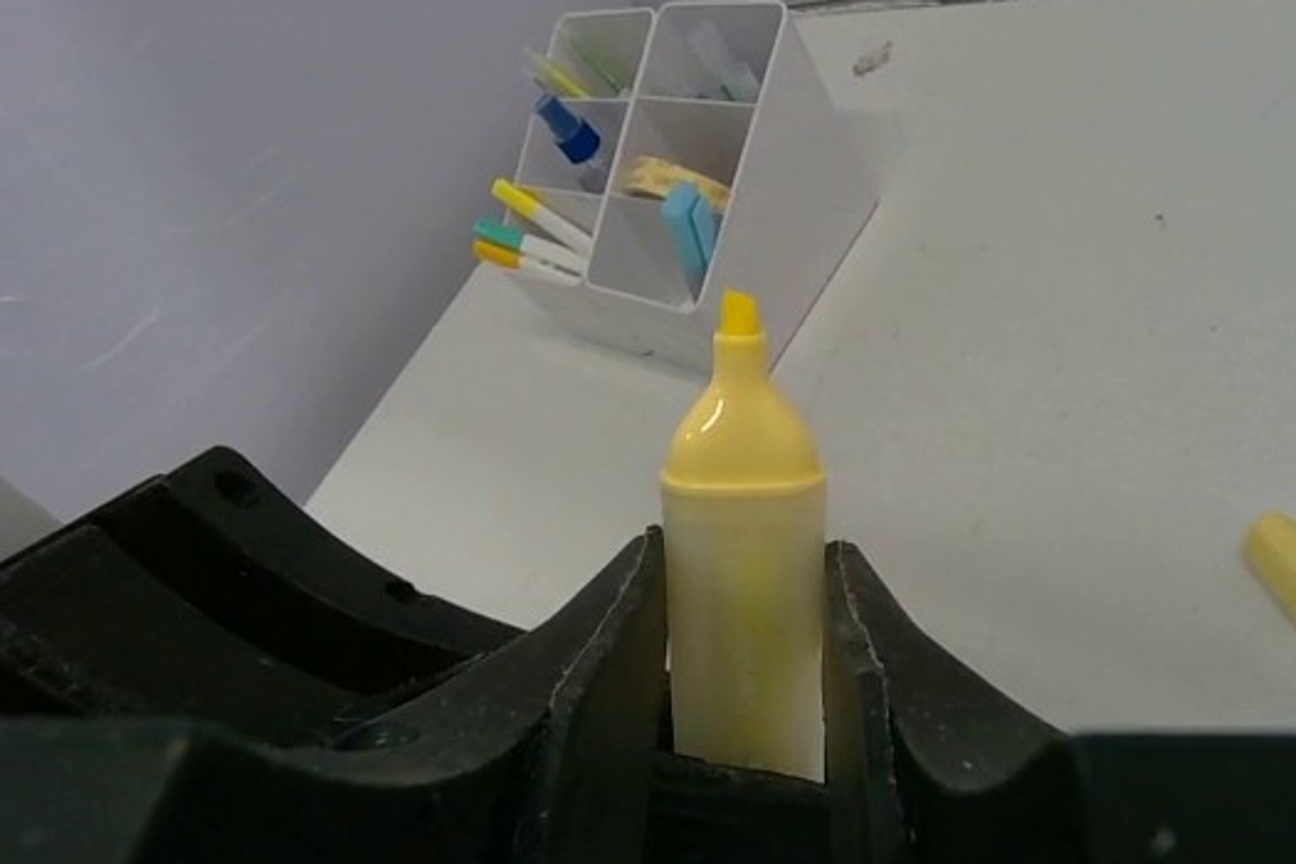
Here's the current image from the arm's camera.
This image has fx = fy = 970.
object width the uncapped yellow highlighter (inches): 1
the uncapped yellow highlighter maximum length (inches): 3
the uncapped yellow highlighter camera distance (inches): 5
distance from camera to the white organizer tray (inches): 20
